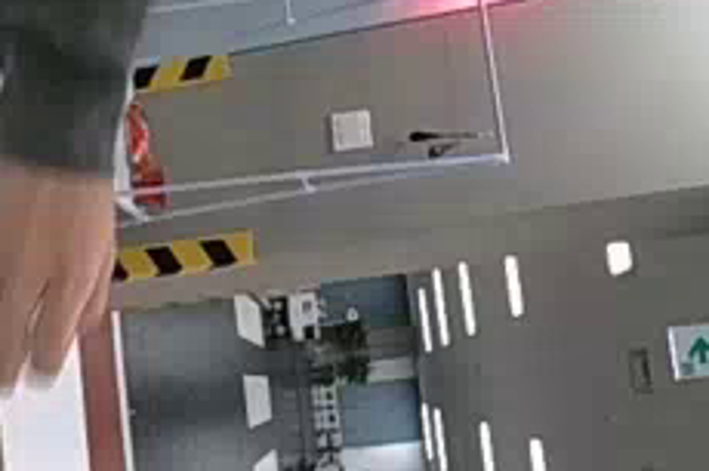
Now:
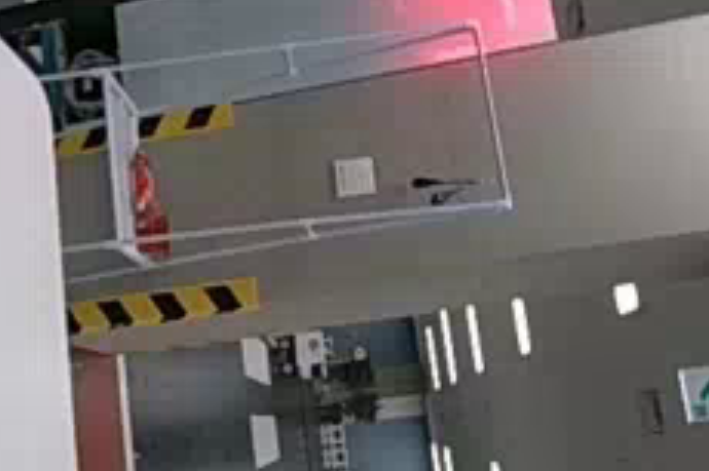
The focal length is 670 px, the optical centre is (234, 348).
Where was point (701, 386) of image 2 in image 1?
[689, 344]
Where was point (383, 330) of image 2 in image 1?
[376, 292]
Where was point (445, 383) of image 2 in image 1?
[436, 345]
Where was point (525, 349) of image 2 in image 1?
[517, 310]
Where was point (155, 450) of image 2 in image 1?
[150, 408]
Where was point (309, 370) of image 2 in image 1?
[302, 332]
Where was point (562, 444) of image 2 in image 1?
[552, 404]
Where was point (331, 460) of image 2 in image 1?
[322, 421]
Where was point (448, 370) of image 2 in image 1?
[440, 332]
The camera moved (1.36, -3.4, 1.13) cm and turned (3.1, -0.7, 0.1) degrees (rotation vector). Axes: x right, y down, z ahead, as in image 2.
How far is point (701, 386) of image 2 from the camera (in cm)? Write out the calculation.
Same point in image 1: (689, 344)
Lens distortion: small
Corrected for the turn = (689, 344) rotated by (-3.1, 0.7, -0.1) degrees = (702, 380)
Disparity in y = 380 − 386 = -6 px, too small to triangulate
Depth by eye ≈ 277.7 cm
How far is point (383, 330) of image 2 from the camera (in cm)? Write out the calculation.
Same point in image 1: (376, 292)
Lens distortion: small
Corrected for the turn = (376, 292) rotated by (-3.1, 0.7, -0.1) degrees = (384, 328)
Disparity in y = 328 − 330 = -2 px, too small to triangulate
Depth by eye ≈ 938.6 cm
